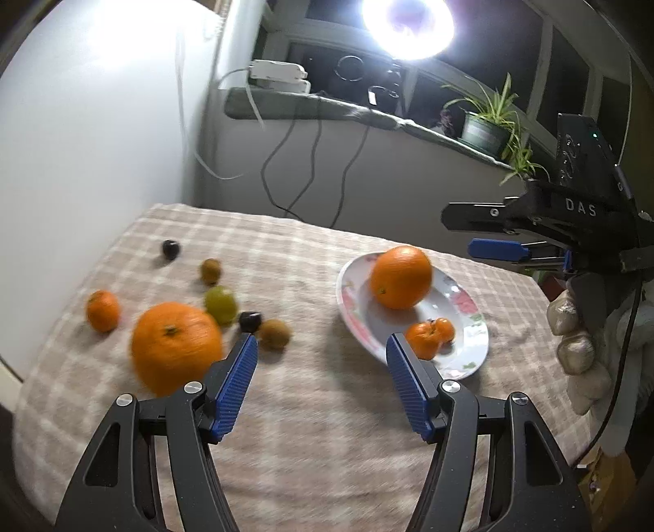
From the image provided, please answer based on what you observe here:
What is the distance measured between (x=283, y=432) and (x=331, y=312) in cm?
13.2

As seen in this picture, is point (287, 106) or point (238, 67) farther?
point (238, 67)

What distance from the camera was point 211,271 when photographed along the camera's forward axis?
9.46 inches

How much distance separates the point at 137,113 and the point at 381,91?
0.599m

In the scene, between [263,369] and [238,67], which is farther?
[238,67]

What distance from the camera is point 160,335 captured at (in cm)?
13.0

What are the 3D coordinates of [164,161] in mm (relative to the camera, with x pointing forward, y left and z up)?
(374, 299, 210)

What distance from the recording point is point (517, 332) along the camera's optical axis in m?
0.283

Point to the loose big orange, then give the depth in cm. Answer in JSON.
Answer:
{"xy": [176, 348], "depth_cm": 13.0}

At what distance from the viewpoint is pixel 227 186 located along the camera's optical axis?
59.4cm

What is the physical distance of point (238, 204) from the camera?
621 mm

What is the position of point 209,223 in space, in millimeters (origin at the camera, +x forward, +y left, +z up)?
(330, 162, 70)

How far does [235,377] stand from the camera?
0.279 feet

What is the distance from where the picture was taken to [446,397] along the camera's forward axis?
6.7 cm

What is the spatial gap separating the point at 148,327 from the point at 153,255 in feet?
0.549

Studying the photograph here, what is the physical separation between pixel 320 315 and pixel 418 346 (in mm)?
100

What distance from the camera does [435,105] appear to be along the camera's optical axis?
40.34 inches
